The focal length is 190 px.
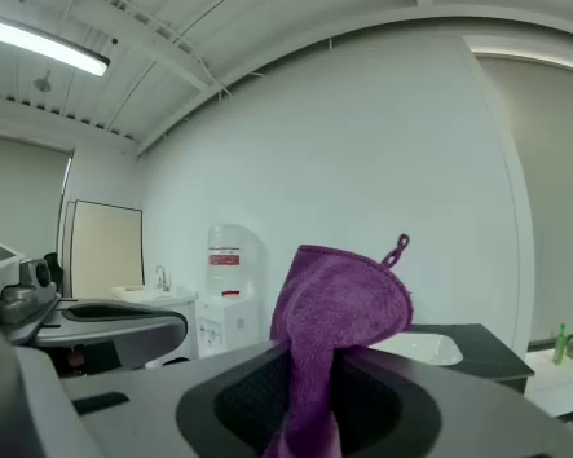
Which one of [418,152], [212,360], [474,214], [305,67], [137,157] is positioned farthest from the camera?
[137,157]

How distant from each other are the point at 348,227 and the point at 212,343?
3.626ft

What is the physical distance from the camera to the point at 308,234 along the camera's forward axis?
3.867 ft

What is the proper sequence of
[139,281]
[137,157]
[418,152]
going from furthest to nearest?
[137,157]
[139,281]
[418,152]

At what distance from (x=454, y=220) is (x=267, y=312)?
4.114 ft

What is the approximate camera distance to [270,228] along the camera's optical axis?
4.375ft

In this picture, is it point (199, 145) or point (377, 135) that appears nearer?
point (377, 135)

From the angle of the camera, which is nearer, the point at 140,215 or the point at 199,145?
the point at 199,145

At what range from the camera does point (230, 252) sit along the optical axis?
1.216 m

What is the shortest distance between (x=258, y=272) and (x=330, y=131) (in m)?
1.069

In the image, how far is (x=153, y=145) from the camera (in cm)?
285.4

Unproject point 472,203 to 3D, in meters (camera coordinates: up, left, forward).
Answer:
(0.147, -0.922, 0.727)

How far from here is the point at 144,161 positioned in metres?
3.019

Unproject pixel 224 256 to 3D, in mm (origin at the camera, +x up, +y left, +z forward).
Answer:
(-170, 391, 1202)

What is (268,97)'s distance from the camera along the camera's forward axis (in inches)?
61.17

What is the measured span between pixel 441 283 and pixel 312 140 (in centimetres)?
116.0

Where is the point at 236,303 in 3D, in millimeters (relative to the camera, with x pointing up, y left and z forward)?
(-447, 313, 1130)

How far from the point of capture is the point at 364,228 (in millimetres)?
1010

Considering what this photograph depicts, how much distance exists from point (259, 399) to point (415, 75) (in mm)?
1617

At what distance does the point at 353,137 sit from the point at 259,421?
130.2 cm

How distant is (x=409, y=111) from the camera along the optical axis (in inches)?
37.23

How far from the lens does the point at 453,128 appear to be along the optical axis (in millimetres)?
806

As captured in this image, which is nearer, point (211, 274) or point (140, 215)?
point (211, 274)
